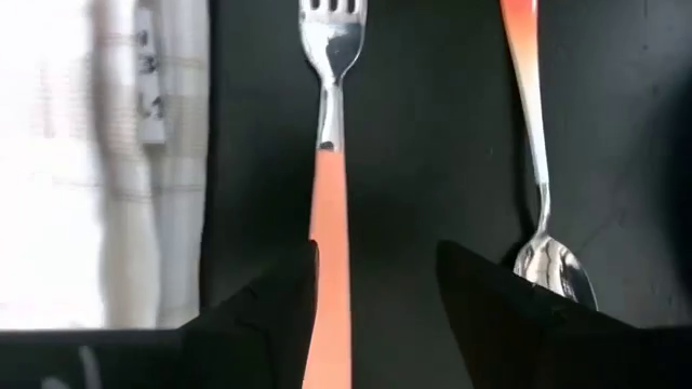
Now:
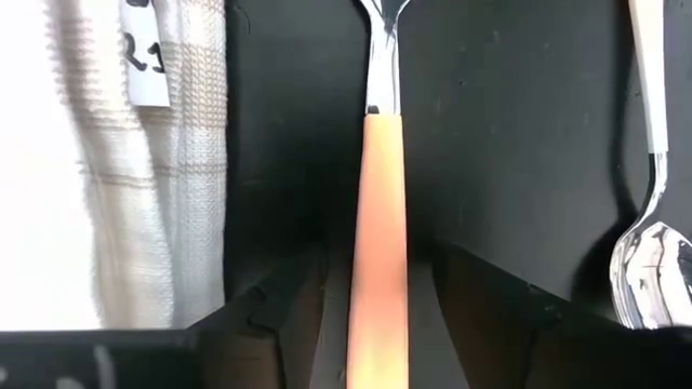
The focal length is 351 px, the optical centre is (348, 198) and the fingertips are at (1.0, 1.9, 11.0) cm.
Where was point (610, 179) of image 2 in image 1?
[512, 203]
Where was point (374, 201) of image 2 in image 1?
[325, 217]
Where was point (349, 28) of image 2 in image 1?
[304, 83]
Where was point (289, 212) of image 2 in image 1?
[254, 221]
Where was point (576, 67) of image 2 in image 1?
[479, 116]
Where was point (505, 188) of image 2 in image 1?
[432, 207]
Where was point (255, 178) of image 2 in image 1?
[228, 196]
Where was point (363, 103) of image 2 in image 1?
[315, 140]
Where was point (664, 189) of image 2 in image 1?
[549, 212]
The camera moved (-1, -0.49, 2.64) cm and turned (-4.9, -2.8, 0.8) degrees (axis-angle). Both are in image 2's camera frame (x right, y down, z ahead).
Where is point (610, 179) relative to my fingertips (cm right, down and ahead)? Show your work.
Match in image 1: (512, 203)
Lens distortion: small
With the camera's turn undone = (512, 203) rotated by (4.9, 2.8, -0.8) degrees = (534, 170)
Parallax in x = 534 - 610 = -76 px
Pixels from centre = 534 - 348 = 186 px
Depth = (focal length × move right - pixels from centre × move ahead) / parallax = (351 × (-1) - 186 × 2.64) / (-76) = (-351 - 491.04) / (-76) = -842.04 / (-76) = 11.1 cm
Right of the camera = (x - centre x) × depth / focal length = (610 - 348) × 11.1 / 351 = 8.3 cm
Down from the camera = (y - centre y) × depth / focal length = (179 - 198) × 11.1 / 351 = -0.6 cm
Offset = (right, down, depth) - fingertips = (8.3, -0.6, 11.1) - (1.0, 1.9, 11.0) = (7.3, -2.5, 0.1) cm
Between the fingers? no
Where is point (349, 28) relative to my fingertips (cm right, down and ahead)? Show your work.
Match in image 1: (304, 83)
Lens distortion: small
With the camera's turn undone = (304, 83) rotated by (4.9, 2.8, -0.8) degrees = (318, 50)
Parallax in x = 318 - 349 = -31 px
Pixels from centre = 318 - 348 = -30 px
Depth = (focal length × move right - pixels from centre × move ahead) / parallax = (351 × (-1) - (-30) × 2.64) / (-31) = (-351 - (-79.2)) / (-31) = -271.8 / (-31) = 8.8 cm
Right of the camera = (x - centre x) × depth / focal length = (349 - 348) × 8.8 / 351 = 0.0 cm
Down from the camera = (y - centre y) × depth / focal length = (28 - 198) × 8.8 / 351 = -4.3 cm
Offset = (right, down, depth) - fingertips = (0.0, -4.3, 8.8) - (1.0, 1.9, 11.0) = (-1.0, -6.2, -2.2) cm
Between the fingers? no
